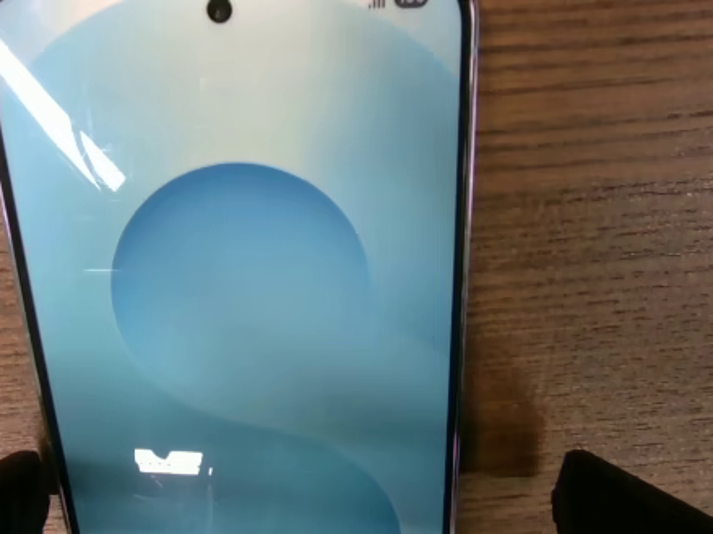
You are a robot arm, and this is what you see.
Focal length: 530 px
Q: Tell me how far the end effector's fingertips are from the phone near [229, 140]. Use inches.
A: 2.4 inches
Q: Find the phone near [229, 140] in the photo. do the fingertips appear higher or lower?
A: lower
